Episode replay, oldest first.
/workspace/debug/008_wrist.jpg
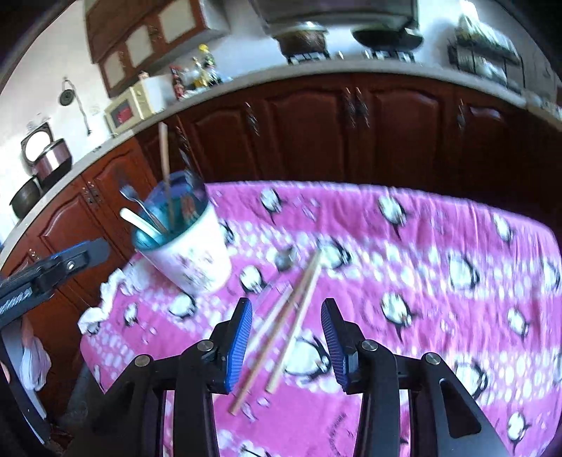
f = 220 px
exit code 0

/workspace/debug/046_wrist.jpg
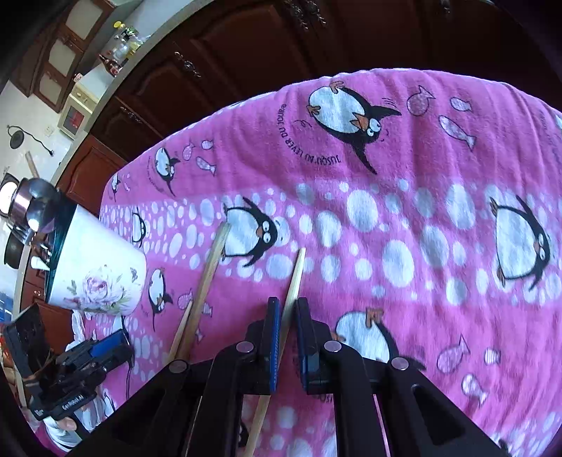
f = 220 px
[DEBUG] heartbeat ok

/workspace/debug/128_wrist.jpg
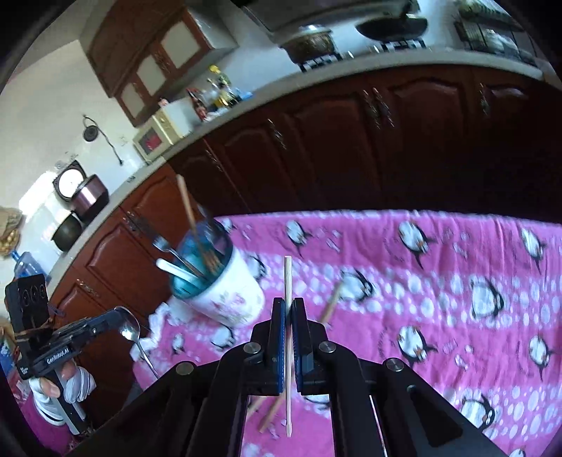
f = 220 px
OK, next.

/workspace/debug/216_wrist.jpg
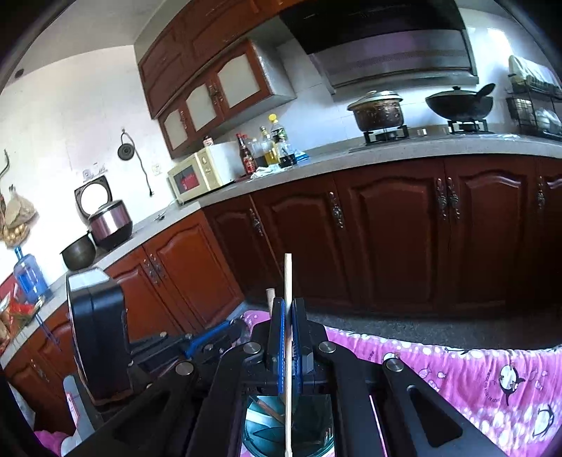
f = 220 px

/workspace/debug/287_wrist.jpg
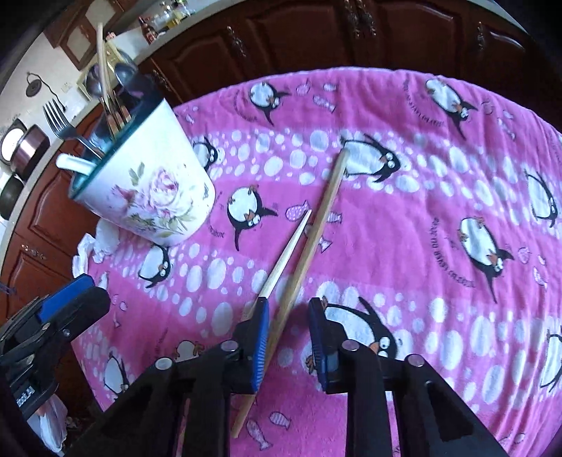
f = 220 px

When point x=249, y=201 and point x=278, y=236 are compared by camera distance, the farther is point x=249, y=201.
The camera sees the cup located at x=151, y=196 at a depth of five inches.
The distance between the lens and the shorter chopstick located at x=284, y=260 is six inches.
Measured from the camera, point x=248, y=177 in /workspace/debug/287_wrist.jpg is eight inches away.
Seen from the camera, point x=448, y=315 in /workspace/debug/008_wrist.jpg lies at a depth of eight inches.
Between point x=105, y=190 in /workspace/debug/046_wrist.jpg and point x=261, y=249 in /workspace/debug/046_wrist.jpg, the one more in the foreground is point x=261, y=249 in /workspace/debug/046_wrist.jpg.
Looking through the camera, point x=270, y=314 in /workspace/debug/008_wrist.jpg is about ten inches away.
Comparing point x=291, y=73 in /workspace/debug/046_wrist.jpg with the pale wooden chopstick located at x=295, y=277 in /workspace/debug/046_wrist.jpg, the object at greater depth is point x=291, y=73 in /workspace/debug/046_wrist.jpg.
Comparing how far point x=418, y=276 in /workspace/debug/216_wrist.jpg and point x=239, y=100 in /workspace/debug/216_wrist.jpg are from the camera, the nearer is point x=418, y=276 in /workspace/debug/216_wrist.jpg.
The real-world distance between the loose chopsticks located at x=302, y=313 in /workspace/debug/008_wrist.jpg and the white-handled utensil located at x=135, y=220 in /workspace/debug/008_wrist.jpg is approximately ten inches.
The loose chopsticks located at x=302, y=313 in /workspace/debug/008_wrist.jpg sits ten inches from the camera.
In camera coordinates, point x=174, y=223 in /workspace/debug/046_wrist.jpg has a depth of eight inches.
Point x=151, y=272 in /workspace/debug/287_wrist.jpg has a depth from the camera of seven inches.
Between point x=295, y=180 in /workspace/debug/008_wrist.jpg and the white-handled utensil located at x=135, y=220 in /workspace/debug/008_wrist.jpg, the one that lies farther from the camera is point x=295, y=180 in /workspace/debug/008_wrist.jpg.
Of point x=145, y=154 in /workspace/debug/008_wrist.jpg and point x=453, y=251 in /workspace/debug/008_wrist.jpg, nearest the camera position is point x=453, y=251 in /workspace/debug/008_wrist.jpg.
